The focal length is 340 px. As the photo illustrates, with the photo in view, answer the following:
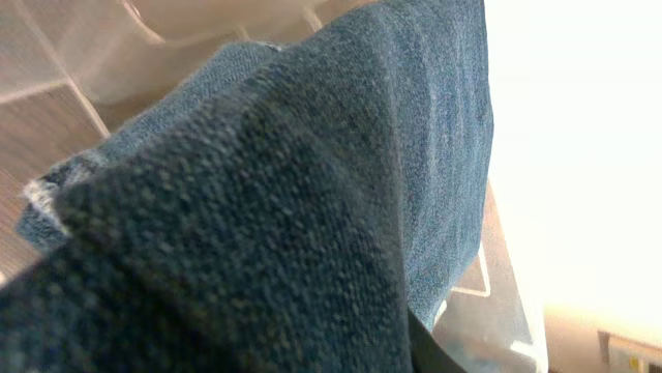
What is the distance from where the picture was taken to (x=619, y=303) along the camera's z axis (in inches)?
21.29

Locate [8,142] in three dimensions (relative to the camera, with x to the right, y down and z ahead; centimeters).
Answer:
(-15.0, -2.1, 15.3)

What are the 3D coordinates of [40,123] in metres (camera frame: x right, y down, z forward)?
(-0.141, -0.031, 0.161)

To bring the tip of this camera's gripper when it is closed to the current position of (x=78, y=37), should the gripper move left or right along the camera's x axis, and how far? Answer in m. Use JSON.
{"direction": "left", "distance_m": 0.129}

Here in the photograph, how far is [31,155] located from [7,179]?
0.046 feet

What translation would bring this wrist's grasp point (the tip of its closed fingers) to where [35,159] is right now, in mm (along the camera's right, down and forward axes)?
(-142, -47, 65)

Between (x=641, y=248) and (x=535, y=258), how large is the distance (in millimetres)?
153

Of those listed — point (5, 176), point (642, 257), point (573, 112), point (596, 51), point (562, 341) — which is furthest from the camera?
point (562, 341)

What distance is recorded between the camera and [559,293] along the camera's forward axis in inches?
23.91

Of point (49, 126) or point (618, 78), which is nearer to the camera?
point (49, 126)

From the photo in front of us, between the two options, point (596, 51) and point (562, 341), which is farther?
point (562, 341)

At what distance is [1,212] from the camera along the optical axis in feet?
0.500

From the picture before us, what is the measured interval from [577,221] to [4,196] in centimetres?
60.8

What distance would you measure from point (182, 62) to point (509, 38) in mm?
354

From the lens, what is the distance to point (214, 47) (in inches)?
8.54

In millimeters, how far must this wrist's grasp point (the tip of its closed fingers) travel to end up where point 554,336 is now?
815

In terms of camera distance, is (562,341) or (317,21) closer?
(317,21)

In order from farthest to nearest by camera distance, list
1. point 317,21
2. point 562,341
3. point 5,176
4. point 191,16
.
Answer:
point 562,341, point 317,21, point 191,16, point 5,176

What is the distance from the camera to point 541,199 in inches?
19.61

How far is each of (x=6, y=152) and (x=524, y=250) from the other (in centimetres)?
66.3

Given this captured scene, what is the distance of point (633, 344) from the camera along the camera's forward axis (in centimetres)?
58.3

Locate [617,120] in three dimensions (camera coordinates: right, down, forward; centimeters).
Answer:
(31.5, -7.4, 36.9)

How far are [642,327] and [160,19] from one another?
2.545ft

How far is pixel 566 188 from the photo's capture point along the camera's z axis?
1.510 ft

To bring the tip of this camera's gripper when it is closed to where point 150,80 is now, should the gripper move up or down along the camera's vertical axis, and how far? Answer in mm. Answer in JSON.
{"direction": "up", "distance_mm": 96}

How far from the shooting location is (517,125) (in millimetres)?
444

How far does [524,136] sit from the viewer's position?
0.448m
